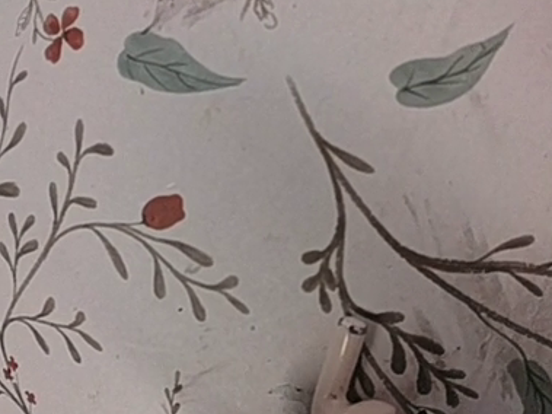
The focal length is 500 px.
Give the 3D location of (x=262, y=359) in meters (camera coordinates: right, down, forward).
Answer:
(-0.003, 0.033, 0.106)

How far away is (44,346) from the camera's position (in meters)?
0.125

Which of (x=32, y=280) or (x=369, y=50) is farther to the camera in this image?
(x=32, y=280)

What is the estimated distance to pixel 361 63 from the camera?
9.5cm

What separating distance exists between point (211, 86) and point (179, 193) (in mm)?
24

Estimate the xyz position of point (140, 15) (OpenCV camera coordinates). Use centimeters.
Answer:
(-3.3, -4.4, 10.8)

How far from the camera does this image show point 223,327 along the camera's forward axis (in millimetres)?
108

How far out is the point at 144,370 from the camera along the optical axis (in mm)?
116

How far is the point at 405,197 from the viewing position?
95 mm

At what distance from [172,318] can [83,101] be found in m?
0.056

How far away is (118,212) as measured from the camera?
0.114 meters

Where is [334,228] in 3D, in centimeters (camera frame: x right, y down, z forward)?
(1.2, 0.4, 9.9)

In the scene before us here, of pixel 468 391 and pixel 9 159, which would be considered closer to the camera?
pixel 468 391

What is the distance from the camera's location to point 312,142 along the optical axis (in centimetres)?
9.9

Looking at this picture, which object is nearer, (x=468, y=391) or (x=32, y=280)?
(x=468, y=391)

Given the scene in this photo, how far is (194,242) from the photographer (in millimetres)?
108

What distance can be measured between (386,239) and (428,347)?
0.96 inches

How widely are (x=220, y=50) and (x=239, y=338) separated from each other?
6.3 cm

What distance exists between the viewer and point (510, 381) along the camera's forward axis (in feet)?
0.300
